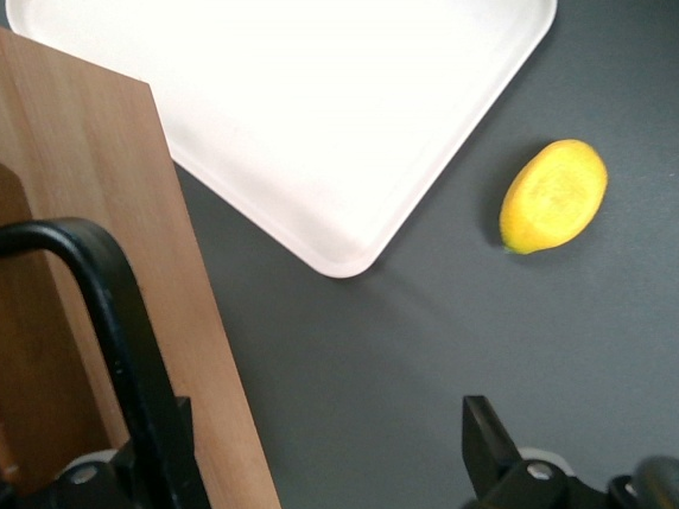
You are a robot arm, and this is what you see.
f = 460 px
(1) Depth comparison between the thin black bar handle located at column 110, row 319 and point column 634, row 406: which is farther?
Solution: It's point column 634, row 406.
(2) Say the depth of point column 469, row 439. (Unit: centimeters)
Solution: It's about 12.6 cm away.
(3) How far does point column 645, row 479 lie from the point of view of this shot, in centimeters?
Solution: About 8.8 cm from the camera.
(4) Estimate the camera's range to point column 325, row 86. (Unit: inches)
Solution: It's about 13.8 in away.
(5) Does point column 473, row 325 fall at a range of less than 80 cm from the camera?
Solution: yes
